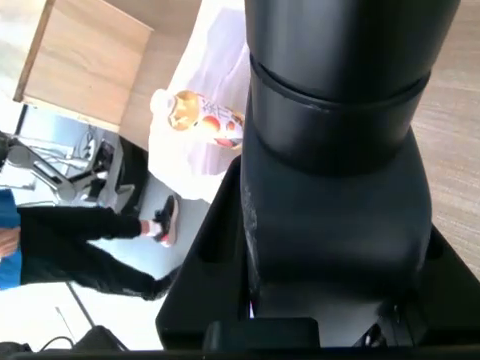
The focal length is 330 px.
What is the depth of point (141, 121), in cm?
93.2
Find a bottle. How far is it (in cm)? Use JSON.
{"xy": [198, 116], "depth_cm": 52.8}
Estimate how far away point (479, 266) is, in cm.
34.9
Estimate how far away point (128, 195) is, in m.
2.12
